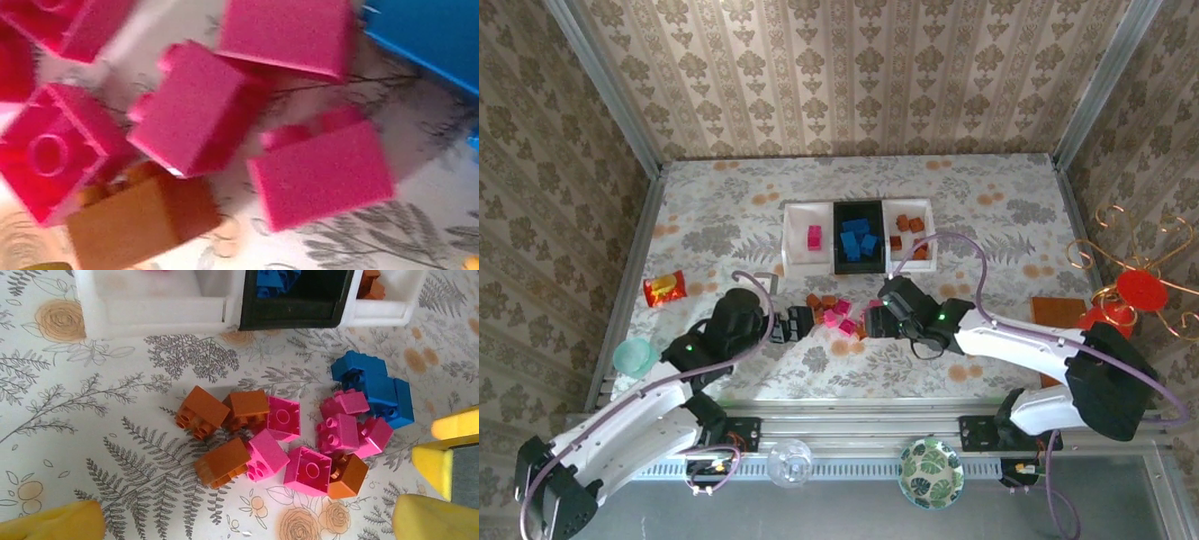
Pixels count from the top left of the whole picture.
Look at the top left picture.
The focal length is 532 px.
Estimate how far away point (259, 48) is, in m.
0.133
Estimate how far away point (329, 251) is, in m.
0.155
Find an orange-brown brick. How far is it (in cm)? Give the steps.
Pixel: (139, 223)
Endpoints: (72, 246), (208, 184)
Size in pixels = sqrt((208 - 72)^2 + (246 - 184)^2) = 149 px
Actual size ≈ 4.2 cm
Distance = focal length * actual size / size in pixels = 532 * 4.2 / 149 = 15.0 cm
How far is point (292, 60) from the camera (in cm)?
13.0
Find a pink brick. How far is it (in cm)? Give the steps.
Pixel: (319, 169)
Endpoints: (257, 191), (381, 145)
Size in pixels = sqrt((381 - 257)^2 + (191 - 145)^2) = 132 px
Actual size ≈ 3.2 cm
Distance = focal length * actual size / size in pixels = 532 * 3.2 / 132 = 12.9 cm
